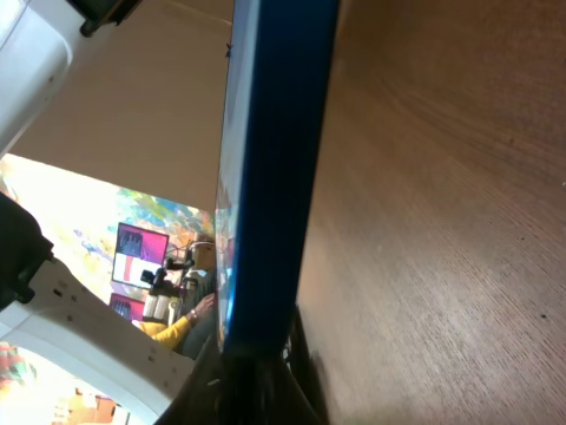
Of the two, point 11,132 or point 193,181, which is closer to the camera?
point 11,132

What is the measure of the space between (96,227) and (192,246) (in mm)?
840

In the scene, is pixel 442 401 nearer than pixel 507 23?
Yes

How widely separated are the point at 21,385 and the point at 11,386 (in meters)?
0.096

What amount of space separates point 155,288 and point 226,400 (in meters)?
2.467

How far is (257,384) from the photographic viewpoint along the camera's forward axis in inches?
2.57

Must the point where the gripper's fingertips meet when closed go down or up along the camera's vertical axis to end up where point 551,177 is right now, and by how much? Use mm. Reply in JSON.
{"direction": "up", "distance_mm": 56}

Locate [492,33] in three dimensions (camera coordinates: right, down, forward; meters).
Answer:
(0.174, -0.150, 0.334)

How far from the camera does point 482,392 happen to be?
0.256 metres

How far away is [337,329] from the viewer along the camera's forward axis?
45.4cm

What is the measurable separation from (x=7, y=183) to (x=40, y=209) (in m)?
0.303

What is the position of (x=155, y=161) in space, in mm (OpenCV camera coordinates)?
(-275, -110, 799)

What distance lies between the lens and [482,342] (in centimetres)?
26.5

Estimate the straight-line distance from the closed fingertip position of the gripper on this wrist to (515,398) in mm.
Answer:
215

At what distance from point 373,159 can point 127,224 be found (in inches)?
112.84

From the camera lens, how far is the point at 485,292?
0.900 feet

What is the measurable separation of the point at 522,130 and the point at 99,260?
326.7cm

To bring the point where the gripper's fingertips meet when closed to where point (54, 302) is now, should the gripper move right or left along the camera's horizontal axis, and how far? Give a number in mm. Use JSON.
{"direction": "left", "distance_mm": 172}

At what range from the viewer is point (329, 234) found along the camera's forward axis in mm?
543

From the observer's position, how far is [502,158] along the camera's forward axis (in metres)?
0.290

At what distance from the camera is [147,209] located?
3001 millimetres

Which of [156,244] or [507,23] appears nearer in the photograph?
[507,23]

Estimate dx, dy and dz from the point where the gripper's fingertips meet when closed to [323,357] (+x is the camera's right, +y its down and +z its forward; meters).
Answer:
(0.057, 0.140, 0.375)

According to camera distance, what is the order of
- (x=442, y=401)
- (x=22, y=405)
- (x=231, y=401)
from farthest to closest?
1. (x=22, y=405)
2. (x=442, y=401)
3. (x=231, y=401)

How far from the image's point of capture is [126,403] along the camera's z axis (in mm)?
335

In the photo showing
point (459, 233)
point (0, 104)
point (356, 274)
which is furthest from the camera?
point (356, 274)

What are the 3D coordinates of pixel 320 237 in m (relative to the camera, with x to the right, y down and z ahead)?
(0.053, 0.037, 0.572)
